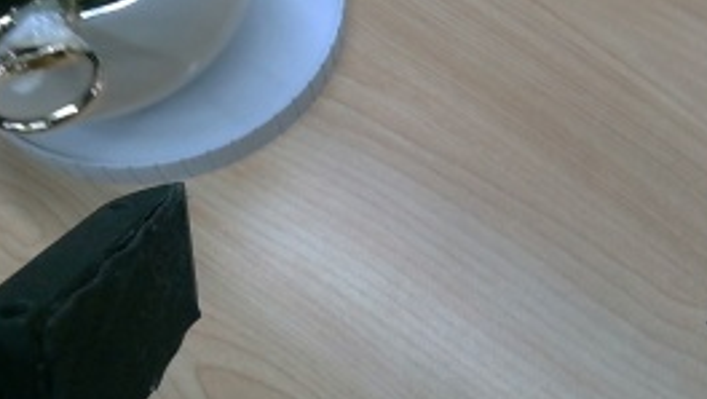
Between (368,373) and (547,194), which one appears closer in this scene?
(368,373)

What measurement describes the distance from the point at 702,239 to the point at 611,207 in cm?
3.9

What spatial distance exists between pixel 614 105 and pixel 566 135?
2.9 cm

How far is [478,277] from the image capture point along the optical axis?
0.740 feet

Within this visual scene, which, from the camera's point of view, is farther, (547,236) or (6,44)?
(547,236)

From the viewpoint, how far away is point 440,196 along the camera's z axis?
0.779 feet

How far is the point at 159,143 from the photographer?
0.773ft

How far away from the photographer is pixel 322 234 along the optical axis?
23.3cm

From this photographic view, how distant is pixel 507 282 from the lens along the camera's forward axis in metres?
0.22

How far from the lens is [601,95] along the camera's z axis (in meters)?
0.25

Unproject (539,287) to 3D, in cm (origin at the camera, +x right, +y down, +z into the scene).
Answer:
(7.3, 3.4, 22.3)

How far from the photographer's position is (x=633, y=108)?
0.823 feet

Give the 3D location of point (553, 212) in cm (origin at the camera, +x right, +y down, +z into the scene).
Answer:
(8.2, 0.5, 23.4)

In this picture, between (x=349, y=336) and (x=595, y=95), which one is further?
(x=595, y=95)

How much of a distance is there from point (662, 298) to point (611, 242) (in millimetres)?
28

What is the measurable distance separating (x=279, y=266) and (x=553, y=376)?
0.11 metres

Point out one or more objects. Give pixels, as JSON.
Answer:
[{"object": "ring", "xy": [41, 89]}]

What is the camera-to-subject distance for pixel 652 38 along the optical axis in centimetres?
26.4
